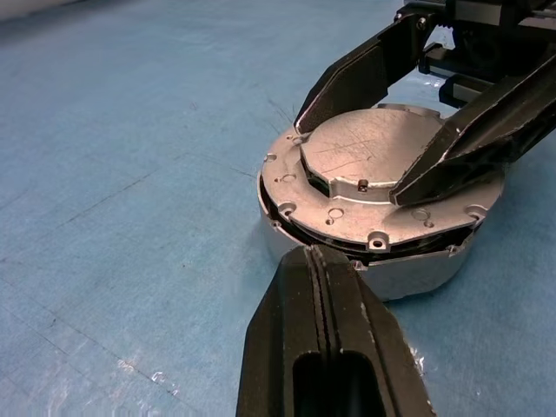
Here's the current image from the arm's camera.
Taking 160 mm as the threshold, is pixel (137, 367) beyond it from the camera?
No.

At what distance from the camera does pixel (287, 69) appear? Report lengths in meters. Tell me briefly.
Pixel (287, 69) has a depth from the camera of 0.299 m.

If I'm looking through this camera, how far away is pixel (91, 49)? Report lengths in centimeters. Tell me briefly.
Pixel (91, 49) has a depth from the camera of 33.4 cm.

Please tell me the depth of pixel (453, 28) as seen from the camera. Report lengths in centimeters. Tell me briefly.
From the lens, pixel (453, 28) is about 14.2 cm away.

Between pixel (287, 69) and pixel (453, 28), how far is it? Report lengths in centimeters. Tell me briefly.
The distance separating pixel (453, 28) and pixel (287, 69) is roughly 17.6 cm.

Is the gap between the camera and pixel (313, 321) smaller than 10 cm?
Yes.

